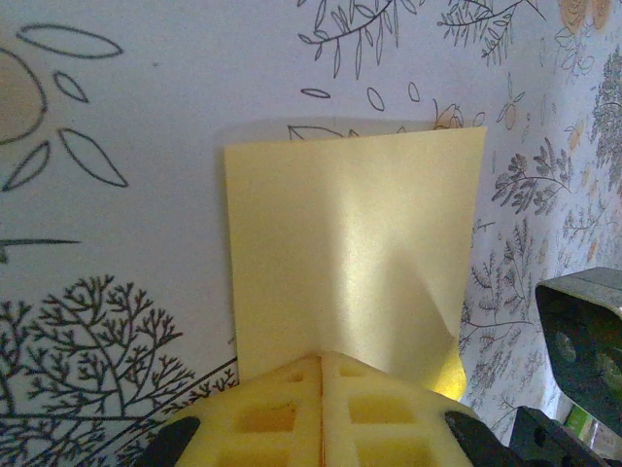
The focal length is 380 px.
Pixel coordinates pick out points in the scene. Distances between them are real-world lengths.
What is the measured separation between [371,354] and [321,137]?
0.064 metres

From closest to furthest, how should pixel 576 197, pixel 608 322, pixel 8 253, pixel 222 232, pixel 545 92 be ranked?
pixel 8 253, pixel 222 232, pixel 608 322, pixel 545 92, pixel 576 197

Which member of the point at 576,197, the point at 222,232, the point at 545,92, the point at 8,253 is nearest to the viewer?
the point at 8,253

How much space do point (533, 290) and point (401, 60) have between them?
6.76 inches

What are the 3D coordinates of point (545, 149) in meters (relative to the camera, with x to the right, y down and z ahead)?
(0.108, -0.040, 0.176)

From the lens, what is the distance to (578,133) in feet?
0.676

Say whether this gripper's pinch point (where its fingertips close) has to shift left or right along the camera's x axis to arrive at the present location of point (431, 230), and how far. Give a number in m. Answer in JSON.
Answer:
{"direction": "right", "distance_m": 0.034}

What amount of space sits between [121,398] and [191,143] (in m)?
0.043

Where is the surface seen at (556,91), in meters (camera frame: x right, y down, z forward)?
(0.109, -0.064, 0.169)

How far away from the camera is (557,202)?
0.206 meters

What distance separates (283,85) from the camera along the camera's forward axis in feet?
0.231

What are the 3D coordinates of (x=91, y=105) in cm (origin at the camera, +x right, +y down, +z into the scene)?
(-3.0, -1.7, 5.1)

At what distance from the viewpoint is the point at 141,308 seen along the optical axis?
2.41 inches

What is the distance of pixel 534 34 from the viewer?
141 mm

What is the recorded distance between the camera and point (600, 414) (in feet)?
0.395

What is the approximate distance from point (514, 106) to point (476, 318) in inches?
3.40

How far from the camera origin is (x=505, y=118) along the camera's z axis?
139 mm

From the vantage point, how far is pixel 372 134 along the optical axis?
0.090 metres

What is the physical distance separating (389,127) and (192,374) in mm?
71

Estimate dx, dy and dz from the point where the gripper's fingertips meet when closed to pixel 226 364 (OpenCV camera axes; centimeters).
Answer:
(-1.9, -0.8, -1.8)

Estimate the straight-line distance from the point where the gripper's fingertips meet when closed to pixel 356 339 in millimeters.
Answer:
14

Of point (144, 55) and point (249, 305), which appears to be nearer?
point (144, 55)

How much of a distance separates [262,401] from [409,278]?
0.197ft

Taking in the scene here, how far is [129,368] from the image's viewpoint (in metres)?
0.062

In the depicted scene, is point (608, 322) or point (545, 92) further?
point (545, 92)

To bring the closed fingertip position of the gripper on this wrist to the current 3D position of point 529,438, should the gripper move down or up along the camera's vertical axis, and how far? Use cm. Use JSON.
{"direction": "down", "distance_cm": 4.6}

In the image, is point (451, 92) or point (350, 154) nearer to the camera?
point (350, 154)
